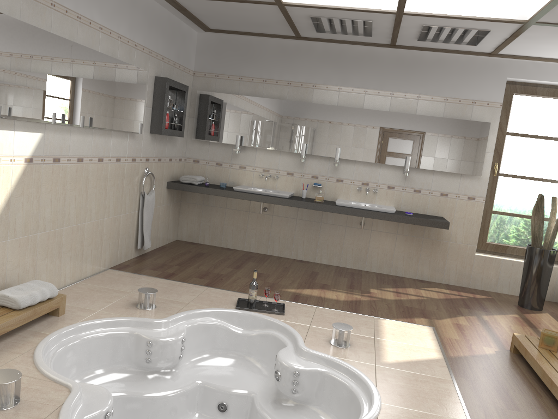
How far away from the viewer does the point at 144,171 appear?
5.04m

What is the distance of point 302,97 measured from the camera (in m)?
5.78

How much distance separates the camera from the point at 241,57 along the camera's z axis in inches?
231

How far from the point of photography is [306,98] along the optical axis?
18.9 feet

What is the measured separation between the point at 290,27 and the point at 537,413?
4050 millimetres

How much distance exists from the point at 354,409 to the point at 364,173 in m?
3.32

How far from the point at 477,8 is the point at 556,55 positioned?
5.47 feet

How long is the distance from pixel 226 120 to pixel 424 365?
374cm

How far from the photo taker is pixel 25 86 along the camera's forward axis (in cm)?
306

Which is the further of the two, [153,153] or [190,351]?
[153,153]

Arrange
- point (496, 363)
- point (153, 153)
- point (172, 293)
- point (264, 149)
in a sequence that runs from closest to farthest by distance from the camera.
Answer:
point (496, 363)
point (172, 293)
point (153, 153)
point (264, 149)

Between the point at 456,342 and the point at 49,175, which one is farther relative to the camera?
the point at 456,342

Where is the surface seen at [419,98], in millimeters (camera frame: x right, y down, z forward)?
(1607, -1270, 5535)

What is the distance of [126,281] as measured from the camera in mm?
4278

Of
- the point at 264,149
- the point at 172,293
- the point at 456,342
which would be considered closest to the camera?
the point at 456,342

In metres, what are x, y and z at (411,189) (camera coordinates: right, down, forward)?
(1.55, -0.23, 5.65)

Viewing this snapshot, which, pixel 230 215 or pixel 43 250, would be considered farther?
pixel 230 215

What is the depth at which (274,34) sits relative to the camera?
217 inches

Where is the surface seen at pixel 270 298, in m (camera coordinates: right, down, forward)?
(-0.08, 0.80, 4.31)

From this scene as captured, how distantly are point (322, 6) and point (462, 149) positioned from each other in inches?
92.1

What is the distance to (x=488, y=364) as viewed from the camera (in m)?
3.44

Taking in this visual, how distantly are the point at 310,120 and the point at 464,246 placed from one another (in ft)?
7.56

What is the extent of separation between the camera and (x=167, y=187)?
5.67 meters
